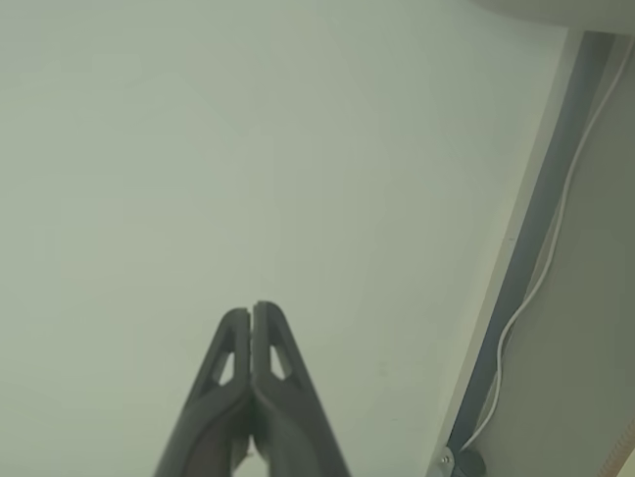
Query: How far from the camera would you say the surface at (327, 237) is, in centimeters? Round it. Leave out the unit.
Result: 73
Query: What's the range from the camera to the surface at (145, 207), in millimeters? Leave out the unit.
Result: 640
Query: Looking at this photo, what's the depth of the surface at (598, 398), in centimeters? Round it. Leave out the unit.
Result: 68
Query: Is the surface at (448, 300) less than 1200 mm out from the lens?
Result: Yes.
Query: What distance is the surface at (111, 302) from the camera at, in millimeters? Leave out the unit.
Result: 687
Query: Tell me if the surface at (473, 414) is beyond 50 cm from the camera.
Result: Yes.
